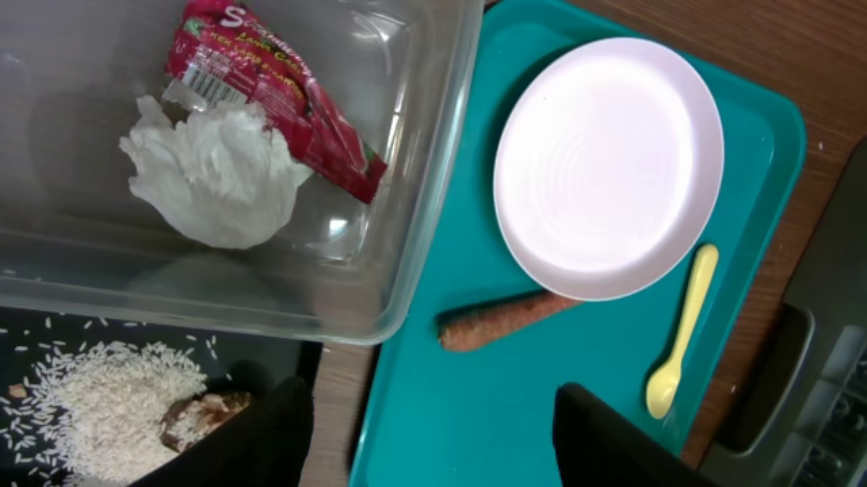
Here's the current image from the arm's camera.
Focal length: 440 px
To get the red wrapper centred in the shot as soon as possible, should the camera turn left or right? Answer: left
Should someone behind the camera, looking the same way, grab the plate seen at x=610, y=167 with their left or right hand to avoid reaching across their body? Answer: right
